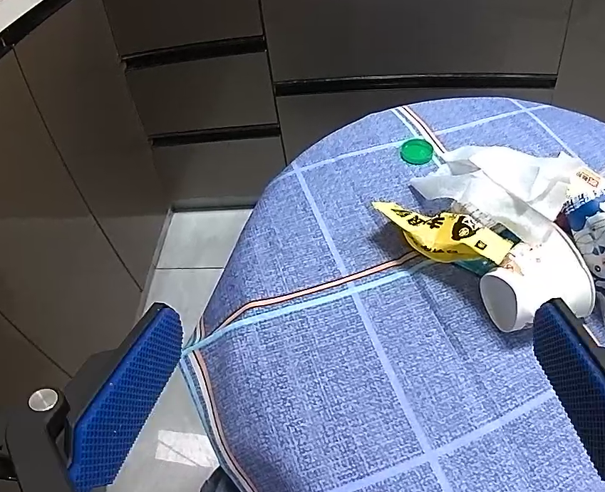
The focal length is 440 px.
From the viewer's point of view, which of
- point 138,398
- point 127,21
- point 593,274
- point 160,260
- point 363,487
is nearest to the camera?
point 138,398

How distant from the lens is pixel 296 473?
0.275 m

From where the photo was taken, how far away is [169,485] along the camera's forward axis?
0.779 meters

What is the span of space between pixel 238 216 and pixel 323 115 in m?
0.403

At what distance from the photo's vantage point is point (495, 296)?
1.026 feet

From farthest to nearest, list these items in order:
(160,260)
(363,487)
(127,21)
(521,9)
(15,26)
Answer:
1. (160,260)
2. (127,21)
3. (521,9)
4. (15,26)
5. (363,487)

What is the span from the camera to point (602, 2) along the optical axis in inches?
26.47

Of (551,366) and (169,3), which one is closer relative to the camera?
(551,366)

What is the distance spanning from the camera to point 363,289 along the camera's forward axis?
0.366 metres

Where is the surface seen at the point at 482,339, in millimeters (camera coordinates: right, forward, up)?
(139, 319, -76)

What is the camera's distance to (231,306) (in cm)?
37.2

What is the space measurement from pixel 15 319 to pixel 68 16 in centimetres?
53.9

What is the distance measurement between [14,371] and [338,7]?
871 mm

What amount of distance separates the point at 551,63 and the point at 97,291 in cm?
110.3

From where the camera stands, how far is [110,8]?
78.2cm

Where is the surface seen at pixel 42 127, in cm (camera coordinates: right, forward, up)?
(-45.2, 63.6, 18.3)

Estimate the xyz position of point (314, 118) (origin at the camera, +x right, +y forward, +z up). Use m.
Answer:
(0.025, 0.984, 0.293)

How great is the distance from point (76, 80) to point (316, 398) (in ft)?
2.421

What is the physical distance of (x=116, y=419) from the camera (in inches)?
3.37

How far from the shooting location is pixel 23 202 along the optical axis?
1.967 feet

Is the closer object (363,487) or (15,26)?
(363,487)

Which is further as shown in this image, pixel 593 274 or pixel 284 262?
pixel 284 262

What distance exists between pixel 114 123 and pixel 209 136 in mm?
252
